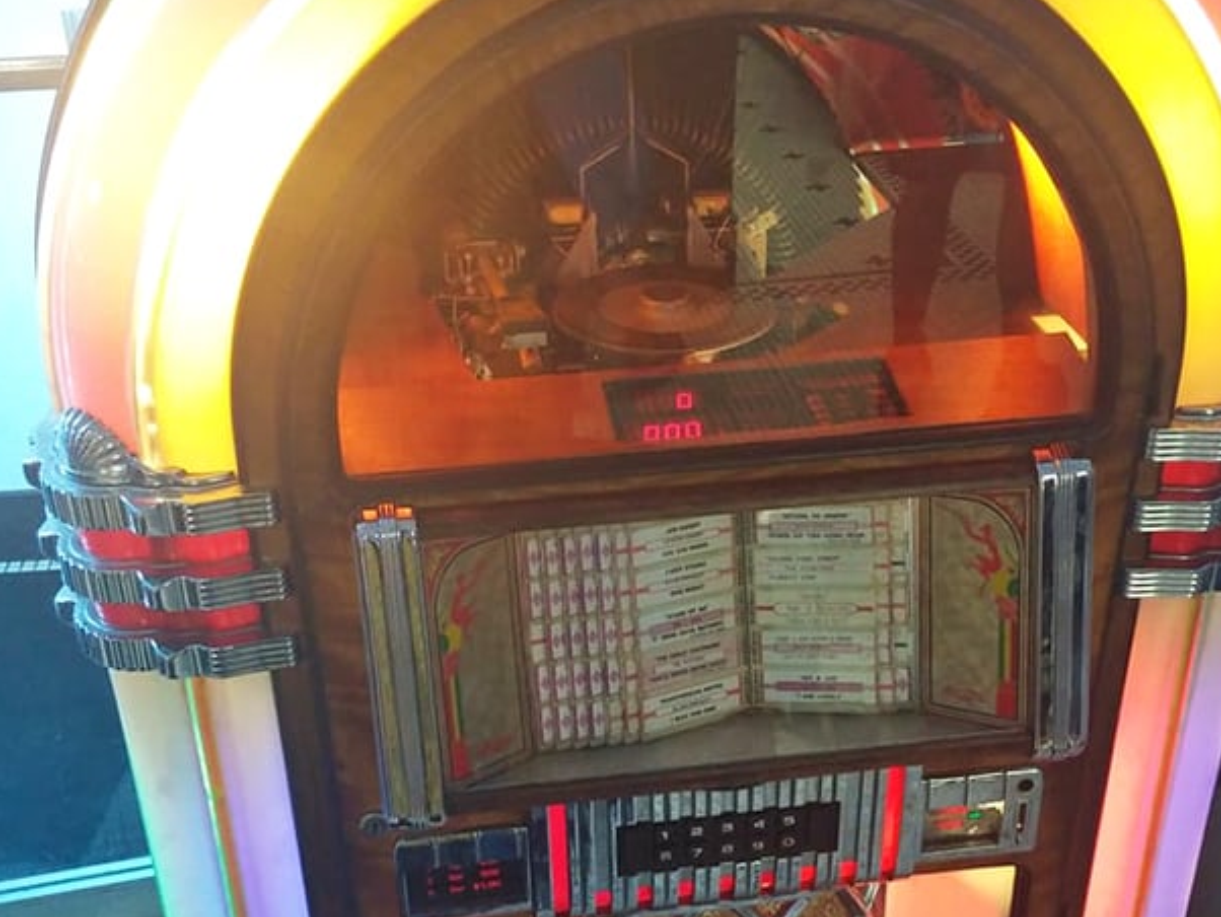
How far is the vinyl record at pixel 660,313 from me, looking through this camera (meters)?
1.897 meters
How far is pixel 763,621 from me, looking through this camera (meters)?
1.896 meters
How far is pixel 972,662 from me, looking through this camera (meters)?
1.906 meters
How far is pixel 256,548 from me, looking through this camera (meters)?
1.715 meters
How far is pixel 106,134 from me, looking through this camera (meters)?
1.609 meters
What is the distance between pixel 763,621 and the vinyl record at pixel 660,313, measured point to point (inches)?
9.8 inches
